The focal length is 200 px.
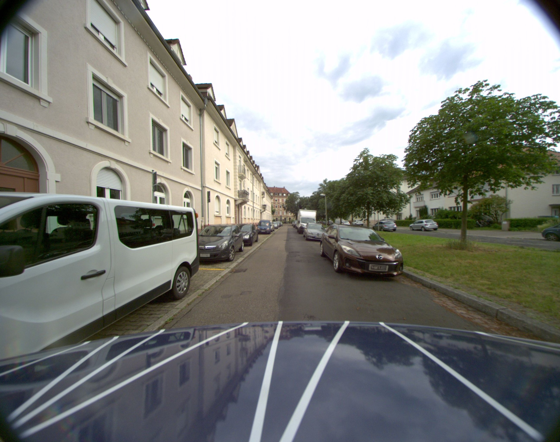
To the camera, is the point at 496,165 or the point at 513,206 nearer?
the point at 496,165

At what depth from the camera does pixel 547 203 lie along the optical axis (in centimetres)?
2278

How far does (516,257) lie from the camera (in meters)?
5.99

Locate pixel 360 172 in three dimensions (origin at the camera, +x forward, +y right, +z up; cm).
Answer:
(1660, 669, 427)

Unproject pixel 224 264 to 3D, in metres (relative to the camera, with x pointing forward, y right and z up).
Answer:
(7.97, -2.29, -1.66)

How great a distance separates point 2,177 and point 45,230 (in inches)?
199

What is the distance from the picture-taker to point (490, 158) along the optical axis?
7.52 meters

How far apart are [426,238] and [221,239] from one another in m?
12.2

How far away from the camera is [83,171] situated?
20.3ft

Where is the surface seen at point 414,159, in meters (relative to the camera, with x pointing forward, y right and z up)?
(8.29, 5.60, 2.67)

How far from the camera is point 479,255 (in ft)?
21.1

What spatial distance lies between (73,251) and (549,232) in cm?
2353

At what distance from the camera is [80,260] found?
220 cm

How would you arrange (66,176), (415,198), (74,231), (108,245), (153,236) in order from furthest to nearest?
(415,198)
(66,176)
(153,236)
(108,245)
(74,231)

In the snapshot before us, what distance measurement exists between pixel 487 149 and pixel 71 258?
10.1 metres

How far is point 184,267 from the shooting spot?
4196mm

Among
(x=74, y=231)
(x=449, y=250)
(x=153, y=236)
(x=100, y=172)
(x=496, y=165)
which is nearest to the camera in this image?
(x=74, y=231)

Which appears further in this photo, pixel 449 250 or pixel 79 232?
pixel 449 250

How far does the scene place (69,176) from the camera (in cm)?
579

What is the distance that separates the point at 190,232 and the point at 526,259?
9400 millimetres

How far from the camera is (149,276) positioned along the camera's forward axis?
3175 millimetres

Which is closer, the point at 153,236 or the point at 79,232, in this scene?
the point at 79,232

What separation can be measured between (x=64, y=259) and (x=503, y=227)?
101 feet
